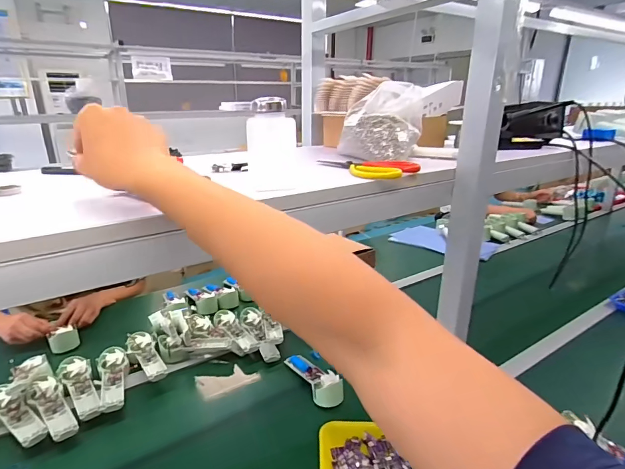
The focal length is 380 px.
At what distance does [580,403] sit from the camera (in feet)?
2.621

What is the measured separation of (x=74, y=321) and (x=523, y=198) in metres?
2.126

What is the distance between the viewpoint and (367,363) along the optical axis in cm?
24.3

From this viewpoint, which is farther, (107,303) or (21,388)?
(107,303)

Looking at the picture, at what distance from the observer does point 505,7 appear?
1.598 feet

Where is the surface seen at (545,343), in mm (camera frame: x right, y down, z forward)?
(790, 369, 1332)

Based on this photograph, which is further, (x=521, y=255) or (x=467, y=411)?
(x=521, y=255)

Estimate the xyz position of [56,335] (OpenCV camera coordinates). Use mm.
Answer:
(-636, 251, 908)

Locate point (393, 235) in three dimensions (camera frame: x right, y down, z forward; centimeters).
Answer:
(34.9, 0.4, 167.0)

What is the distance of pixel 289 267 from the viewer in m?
0.271

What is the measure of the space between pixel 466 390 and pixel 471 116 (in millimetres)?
451

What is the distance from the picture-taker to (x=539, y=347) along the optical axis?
134.9cm

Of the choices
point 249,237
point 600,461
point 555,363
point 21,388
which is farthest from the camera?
point 555,363

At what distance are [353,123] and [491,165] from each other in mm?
223

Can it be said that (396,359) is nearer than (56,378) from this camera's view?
Yes

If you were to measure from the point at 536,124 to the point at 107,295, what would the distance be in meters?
1.236

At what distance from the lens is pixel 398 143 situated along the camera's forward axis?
0.616 meters

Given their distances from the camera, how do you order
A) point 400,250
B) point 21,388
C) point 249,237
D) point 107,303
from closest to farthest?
point 249,237, point 21,388, point 107,303, point 400,250

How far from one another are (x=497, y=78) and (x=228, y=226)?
43.8 centimetres

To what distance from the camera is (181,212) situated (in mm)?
312

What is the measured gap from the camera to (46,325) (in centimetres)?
92.7

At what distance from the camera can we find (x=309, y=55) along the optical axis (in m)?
0.842

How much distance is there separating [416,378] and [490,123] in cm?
44.6
